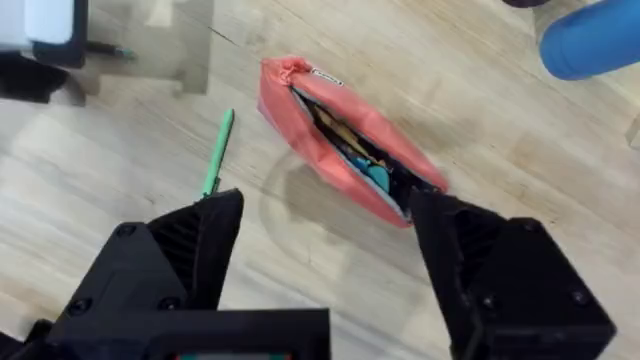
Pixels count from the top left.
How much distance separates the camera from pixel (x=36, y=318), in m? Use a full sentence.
Relative to the camera, pixel (x=36, y=318) sits at a depth of 0.452 metres.
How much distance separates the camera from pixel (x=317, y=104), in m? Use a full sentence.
Relative to the camera, pixel (x=317, y=104) sits at a depth of 0.381 metres.
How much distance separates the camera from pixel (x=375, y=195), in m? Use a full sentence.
Relative to the camera, pixel (x=375, y=195) sits at a depth of 0.359 metres.
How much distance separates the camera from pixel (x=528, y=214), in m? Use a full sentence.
Relative to the camera, pixel (x=528, y=214) sits at a depth of 0.453 metres.
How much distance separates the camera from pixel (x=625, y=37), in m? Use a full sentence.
Relative to the camera, pixel (x=625, y=37) sits at a depth of 0.325 metres.
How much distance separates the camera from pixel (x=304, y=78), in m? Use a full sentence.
Relative to the camera, pixel (x=304, y=78) sits at a depth of 0.340 metres.
